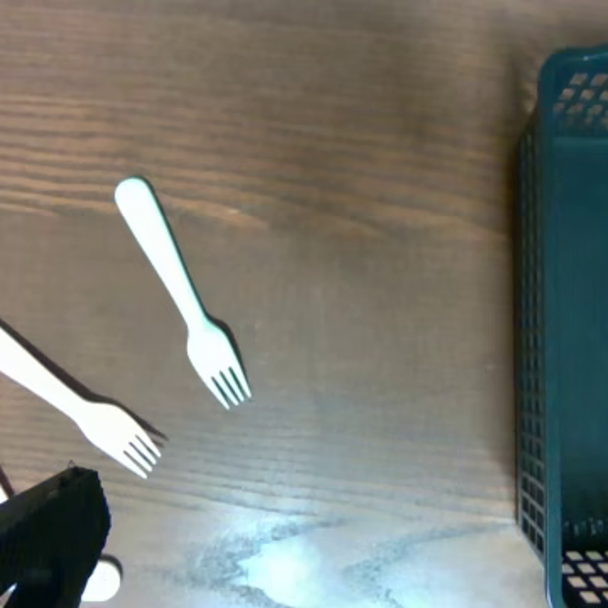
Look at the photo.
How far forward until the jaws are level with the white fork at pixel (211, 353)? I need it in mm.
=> 223 millimetres
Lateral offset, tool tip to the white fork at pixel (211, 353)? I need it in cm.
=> 8.8 centimetres left
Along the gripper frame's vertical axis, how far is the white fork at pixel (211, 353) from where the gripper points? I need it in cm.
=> 10.6 centimetres down
